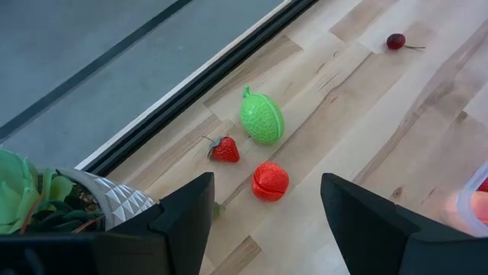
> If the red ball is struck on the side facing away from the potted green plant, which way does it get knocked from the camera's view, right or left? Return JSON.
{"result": "left"}
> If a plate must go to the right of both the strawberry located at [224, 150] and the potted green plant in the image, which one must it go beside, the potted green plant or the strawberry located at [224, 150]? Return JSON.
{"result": "the strawberry"}
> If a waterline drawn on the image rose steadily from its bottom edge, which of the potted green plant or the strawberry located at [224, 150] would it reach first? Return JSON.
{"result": "the potted green plant"}
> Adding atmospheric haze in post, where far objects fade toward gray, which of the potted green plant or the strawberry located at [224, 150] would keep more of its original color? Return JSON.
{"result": "the potted green plant"}
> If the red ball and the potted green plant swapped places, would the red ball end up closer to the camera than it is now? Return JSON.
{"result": "yes"}
